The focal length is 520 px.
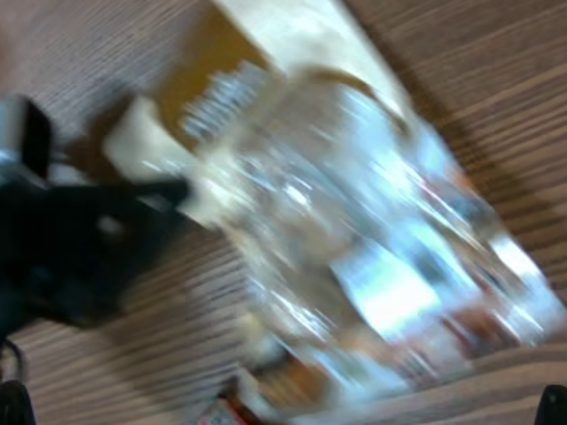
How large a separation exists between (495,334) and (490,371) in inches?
1.38

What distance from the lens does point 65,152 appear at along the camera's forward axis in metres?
0.355

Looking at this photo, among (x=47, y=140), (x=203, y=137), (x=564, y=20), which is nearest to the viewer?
(x=564, y=20)

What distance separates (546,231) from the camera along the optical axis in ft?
0.793

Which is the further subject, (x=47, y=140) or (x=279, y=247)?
(x=47, y=140)

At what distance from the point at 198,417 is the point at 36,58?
0.266 meters

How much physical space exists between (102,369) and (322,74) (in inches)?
10.31

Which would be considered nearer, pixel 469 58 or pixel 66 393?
pixel 469 58

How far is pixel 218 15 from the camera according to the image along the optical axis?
0.292 meters

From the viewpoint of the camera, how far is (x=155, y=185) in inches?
11.14

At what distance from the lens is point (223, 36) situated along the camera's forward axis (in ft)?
0.958

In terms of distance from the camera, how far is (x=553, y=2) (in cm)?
22.6

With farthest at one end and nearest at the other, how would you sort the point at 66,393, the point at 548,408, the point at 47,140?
the point at 66,393
the point at 47,140
the point at 548,408

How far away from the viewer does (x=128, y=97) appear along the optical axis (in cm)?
32.7

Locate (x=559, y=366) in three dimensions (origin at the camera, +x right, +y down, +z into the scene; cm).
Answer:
(13.3, 7.4, 24.9)

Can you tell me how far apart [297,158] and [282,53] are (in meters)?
0.064

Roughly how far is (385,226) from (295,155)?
0.182 feet

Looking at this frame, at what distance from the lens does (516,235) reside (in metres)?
0.247

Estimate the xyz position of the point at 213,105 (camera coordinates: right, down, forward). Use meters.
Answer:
(-0.039, -0.060, 0.294)

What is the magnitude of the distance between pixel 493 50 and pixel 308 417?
0.225m

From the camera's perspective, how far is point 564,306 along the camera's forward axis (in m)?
0.243

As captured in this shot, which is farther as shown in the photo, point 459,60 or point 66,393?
point 66,393

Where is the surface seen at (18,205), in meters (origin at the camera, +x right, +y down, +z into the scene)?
(-0.130, -0.004, 0.256)
